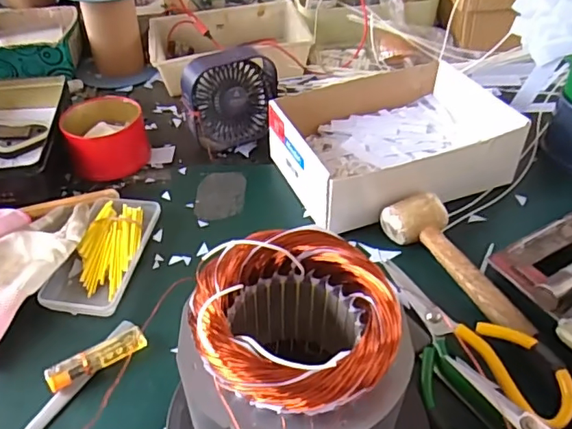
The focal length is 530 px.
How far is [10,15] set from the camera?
905 millimetres

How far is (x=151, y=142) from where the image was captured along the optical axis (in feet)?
2.40

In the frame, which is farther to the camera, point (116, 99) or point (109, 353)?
point (116, 99)

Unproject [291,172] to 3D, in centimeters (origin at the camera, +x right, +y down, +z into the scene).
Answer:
(0.6, -4.9, 61.6)

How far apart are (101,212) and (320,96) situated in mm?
303

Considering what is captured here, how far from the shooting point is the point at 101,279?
522mm

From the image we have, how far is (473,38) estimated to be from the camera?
85.1 cm

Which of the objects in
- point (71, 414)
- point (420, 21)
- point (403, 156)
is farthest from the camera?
point (420, 21)

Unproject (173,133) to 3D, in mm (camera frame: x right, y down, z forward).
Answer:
(-161, -115, 744)

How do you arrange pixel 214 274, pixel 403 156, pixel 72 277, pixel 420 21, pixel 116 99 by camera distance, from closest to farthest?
pixel 214 274, pixel 72 277, pixel 403 156, pixel 116 99, pixel 420 21

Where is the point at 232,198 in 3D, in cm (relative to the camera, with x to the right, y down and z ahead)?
(-6.4, -1.9, 62.6)

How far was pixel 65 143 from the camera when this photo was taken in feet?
2.15

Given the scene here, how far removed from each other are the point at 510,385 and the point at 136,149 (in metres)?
0.50

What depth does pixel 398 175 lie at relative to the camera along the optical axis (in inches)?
22.23

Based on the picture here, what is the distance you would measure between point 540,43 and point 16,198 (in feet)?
2.04

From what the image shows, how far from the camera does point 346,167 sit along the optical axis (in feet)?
1.98

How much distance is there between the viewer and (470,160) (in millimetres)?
571

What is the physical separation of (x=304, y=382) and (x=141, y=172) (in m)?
0.46

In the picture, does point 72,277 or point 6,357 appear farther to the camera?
point 72,277

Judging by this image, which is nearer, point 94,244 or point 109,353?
point 109,353

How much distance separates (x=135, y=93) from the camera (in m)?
0.83

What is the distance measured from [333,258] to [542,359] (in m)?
0.20

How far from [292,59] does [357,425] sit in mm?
607
